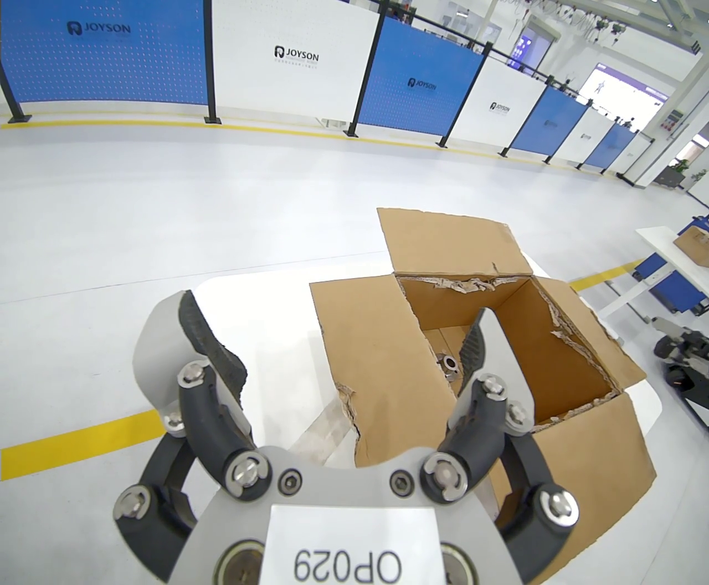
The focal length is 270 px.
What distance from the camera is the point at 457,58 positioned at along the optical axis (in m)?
2.662

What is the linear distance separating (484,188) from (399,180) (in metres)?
1.128

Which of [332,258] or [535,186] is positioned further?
[535,186]

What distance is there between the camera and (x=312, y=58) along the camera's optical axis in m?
2.258

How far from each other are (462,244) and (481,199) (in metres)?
2.700

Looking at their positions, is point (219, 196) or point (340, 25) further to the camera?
point (340, 25)

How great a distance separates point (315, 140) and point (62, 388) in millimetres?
2649

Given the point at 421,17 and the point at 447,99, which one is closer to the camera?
the point at 421,17

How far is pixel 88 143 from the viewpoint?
1716 mm

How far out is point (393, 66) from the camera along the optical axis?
253.2 centimetres

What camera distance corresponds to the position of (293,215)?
1747 mm

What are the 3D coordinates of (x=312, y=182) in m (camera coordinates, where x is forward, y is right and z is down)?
(2.064, -0.246, -0.911)

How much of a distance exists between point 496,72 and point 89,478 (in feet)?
15.161

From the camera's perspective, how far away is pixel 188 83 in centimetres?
205.9

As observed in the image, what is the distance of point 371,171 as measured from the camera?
96.17 inches

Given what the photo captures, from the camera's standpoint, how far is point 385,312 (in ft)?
1.051

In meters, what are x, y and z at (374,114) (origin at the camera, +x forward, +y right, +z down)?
(2.847, 0.337, -2.026)
